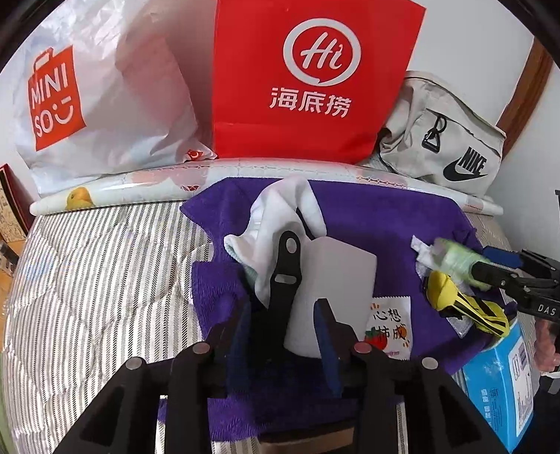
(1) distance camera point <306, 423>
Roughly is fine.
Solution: ~93 millimetres
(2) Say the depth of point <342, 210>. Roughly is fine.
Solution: ~241 millimetres
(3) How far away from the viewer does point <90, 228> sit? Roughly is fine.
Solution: ~190 millimetres
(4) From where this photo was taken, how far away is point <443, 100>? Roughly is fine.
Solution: ~242 millimetres
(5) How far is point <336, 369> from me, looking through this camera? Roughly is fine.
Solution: ~69 millimetres
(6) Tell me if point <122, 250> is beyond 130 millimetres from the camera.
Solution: yes
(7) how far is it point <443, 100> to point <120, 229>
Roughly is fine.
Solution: ~461 millimetres
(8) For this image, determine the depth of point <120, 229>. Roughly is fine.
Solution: ~197 millimetres
